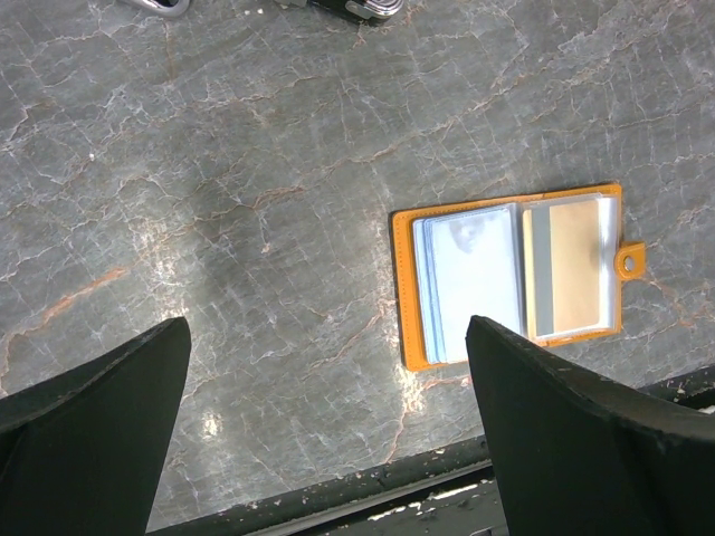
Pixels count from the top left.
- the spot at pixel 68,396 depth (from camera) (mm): 83
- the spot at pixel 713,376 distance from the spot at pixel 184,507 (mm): 404
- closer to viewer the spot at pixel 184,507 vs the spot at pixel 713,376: spot at pixel 184,507
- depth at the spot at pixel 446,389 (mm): 329
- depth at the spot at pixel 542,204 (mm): 312
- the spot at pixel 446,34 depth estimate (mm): 290
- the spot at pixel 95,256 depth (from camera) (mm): 263
